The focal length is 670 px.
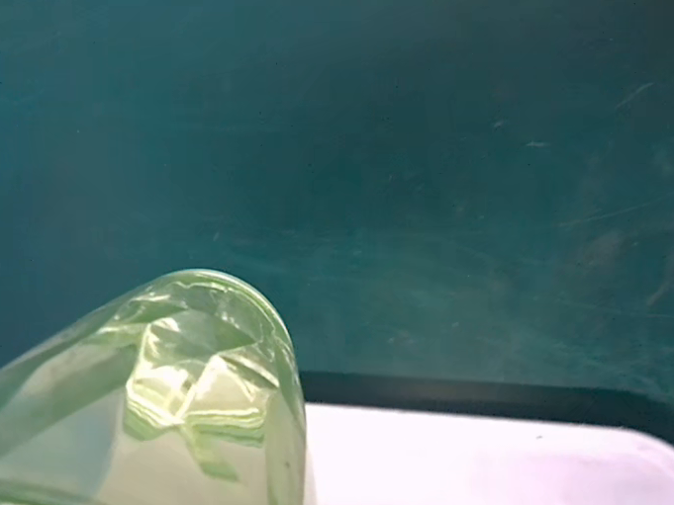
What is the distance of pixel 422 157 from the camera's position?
0.926ft

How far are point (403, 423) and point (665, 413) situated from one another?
0.097 metres

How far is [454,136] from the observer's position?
278 mm

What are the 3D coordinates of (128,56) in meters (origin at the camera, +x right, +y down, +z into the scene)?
(-0.108, -0.093, 0.343)

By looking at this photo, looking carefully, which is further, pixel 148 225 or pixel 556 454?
pixel 148 225

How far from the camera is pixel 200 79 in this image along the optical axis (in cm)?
32.6

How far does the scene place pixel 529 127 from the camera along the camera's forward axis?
0.874ft

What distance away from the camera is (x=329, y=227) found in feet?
0.975

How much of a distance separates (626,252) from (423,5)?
12.3 cm

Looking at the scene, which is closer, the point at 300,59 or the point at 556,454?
the point at 556,454

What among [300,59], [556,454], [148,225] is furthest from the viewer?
[148,225]

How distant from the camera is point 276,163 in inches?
12.13

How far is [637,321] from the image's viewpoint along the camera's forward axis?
24.9 centimetres

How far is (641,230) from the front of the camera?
0.250m

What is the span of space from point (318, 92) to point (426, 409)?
138mm

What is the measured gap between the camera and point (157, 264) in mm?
332

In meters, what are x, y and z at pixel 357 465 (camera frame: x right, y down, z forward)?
(0.009, 0.087, 0.285)

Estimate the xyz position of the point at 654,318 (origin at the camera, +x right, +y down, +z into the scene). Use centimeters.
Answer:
(11.4, 2.3, 24.7)

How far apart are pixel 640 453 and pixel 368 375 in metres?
0.107

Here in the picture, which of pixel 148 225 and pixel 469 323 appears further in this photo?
pixel 148 225

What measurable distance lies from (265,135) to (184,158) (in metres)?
0.046

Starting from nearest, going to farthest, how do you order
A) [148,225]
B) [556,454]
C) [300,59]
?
1. [556,454]
2. [300,59]
3. [148,225]
